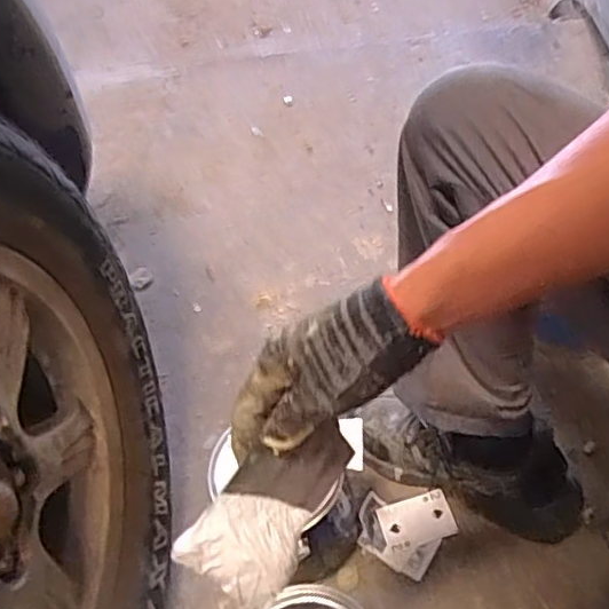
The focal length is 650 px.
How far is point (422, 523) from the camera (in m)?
0.782
